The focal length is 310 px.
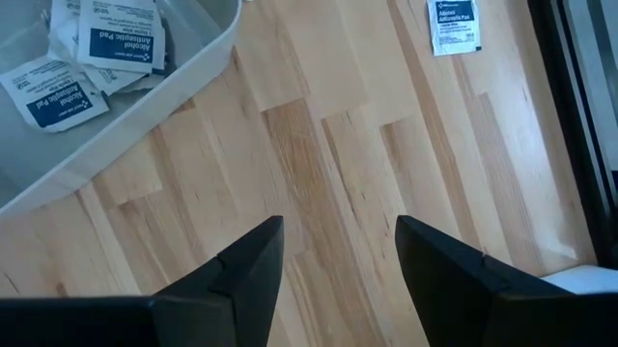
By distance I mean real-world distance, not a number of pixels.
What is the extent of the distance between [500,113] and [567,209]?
12.5cm

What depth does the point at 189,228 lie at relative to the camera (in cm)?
24.0

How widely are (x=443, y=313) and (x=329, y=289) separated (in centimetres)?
20.2

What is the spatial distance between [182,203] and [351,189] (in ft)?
0.446

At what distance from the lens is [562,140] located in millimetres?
310

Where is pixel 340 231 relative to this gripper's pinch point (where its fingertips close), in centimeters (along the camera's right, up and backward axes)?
(1.1, -3.0, -15.6)

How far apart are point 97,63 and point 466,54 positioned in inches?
11.73

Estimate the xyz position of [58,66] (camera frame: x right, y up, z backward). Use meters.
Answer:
(-0.176, 0.074, -0.212)

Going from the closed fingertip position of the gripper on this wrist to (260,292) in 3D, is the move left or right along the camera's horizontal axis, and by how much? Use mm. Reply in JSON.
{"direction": "left", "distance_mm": 24}

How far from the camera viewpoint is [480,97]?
28.8 centimetres

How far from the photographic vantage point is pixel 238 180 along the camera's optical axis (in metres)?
0.246

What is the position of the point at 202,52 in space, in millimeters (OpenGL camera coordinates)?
(-61, 65, -167)

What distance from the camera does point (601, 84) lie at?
30.0 centimetres

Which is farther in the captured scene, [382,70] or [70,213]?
[382,70]

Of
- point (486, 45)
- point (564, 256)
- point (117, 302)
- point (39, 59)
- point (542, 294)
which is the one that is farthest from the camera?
point (564, 256)

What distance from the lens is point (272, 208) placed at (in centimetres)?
25.3

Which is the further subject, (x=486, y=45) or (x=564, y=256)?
(x=564, y=256)

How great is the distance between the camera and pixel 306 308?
0.859 ft

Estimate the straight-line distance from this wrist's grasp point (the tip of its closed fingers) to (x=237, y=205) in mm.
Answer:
155

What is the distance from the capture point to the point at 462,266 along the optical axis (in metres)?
0.068

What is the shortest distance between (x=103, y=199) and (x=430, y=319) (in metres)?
0.235

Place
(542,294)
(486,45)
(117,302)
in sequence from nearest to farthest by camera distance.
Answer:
(117,302) → (542,294) → (486,45)

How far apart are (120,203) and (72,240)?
41 millimetres

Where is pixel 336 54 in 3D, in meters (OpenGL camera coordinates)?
(0.018, 0.099, -0.259)

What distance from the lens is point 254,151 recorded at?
0.248 metres

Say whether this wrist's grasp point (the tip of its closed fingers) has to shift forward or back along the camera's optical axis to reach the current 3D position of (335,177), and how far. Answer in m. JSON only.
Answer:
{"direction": "forward", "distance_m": 0.154}
